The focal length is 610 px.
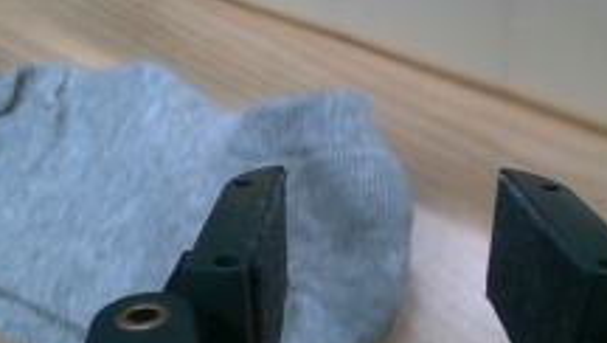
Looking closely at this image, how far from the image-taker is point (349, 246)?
0.123m

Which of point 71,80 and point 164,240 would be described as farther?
point 71,80

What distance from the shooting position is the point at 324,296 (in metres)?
0.123

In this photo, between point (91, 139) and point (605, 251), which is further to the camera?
point (91, 139)

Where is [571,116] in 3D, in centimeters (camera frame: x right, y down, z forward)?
(7.6, -1.5, 16.8)

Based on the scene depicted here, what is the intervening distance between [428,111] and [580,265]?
4.44 inches

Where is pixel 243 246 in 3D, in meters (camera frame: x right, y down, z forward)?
(-0.007, 0.009, 0.075)

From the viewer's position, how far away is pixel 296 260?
0.429ft

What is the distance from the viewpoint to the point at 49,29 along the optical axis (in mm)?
244

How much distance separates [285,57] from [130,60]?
5.7 centimetres

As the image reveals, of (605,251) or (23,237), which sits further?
(23,237)

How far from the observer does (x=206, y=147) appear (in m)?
0.167

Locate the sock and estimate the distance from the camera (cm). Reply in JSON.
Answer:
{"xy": [153, 198], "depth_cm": 16.4}

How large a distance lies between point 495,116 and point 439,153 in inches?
0.82

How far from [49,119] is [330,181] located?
0.111m

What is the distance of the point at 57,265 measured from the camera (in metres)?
0.158

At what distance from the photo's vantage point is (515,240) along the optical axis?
9.3cm

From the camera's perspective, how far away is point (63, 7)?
25.2 centimetres
